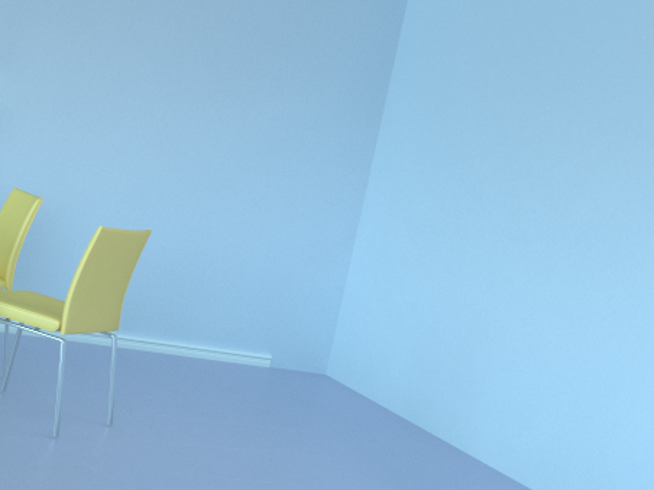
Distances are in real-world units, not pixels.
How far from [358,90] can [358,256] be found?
2.78 ft

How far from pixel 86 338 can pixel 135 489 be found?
2.38 meters

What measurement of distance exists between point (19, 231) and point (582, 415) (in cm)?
220

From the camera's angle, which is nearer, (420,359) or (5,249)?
(5,249)

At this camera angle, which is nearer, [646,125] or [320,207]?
[646,125]

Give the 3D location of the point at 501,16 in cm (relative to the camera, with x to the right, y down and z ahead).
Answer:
(78, -102, 573)

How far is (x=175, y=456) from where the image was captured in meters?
4.23

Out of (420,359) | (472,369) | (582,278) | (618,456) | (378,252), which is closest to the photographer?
(618,456)

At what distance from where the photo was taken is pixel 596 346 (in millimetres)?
4738

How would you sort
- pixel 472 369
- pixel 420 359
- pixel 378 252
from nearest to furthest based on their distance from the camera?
pixel 472 369 → pixel 420 359 → pixel 378 252

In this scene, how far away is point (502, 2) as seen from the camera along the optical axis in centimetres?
574

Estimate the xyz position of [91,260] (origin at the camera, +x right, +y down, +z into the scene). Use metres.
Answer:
(-0.76, 0.05, 4.12)

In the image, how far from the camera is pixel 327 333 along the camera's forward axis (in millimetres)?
6636

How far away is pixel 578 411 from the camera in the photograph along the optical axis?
477 centimetres

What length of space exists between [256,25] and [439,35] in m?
0.88

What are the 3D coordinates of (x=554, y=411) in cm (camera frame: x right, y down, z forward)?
(86, 63, 490)

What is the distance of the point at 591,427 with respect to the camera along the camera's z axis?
4.69m

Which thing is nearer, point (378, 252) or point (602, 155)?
point (602, 155)

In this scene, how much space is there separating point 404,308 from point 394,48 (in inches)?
55.3

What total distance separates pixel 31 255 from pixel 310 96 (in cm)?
159

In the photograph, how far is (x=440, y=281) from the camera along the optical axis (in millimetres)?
5803

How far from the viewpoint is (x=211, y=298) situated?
20.7ft

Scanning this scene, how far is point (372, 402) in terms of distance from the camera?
6122mm
